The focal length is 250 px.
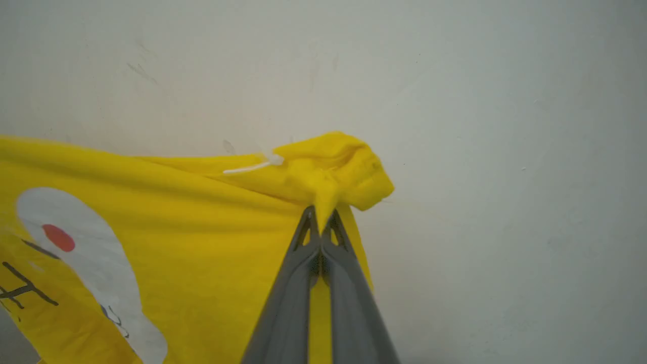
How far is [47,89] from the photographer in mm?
242

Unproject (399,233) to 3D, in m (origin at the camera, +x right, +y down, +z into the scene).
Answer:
(0.089, 0.061, 0.285)

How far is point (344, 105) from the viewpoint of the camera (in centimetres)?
22.6

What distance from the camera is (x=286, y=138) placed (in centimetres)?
24.5

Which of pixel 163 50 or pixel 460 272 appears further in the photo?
pixel 460 272

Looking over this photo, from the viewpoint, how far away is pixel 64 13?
0.209 m

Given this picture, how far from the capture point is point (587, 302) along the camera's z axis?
1.029 feet

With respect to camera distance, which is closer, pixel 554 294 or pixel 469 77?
pixel 469 77

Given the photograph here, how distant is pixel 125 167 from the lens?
0.142 meters

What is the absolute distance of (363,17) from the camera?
8.12 inches

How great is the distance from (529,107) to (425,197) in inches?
4.72

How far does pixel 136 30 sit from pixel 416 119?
0.855 ft

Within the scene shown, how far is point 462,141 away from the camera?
0.759ft

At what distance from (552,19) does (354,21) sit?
0.653 feet

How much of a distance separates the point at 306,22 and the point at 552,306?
457mm

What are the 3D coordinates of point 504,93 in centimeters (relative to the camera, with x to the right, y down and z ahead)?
(15.6, -7.4, 21.0)

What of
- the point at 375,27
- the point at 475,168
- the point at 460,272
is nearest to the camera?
the point at 375,27

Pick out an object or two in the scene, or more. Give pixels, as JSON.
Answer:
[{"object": "garment", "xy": [177, 237]}, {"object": "small white tag", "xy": [253, 166]}]
